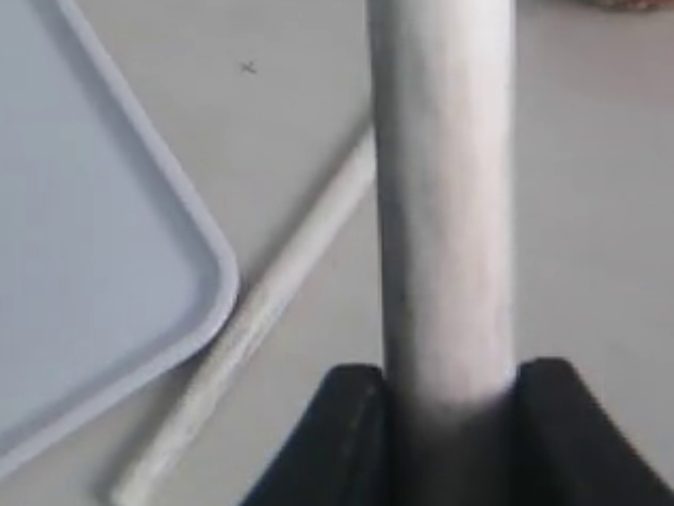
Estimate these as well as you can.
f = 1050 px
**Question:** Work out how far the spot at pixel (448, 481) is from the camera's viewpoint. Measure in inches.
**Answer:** 4.1 inches

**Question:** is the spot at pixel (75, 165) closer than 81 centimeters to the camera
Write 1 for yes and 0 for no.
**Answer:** 1

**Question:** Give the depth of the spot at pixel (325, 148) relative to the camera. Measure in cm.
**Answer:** 43.1 centimeters

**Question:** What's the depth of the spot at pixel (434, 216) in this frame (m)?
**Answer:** 0.097 meters

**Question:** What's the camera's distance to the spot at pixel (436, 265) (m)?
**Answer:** 0.098 meters

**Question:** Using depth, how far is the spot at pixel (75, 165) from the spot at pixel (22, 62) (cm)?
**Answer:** 6.4 centimeters

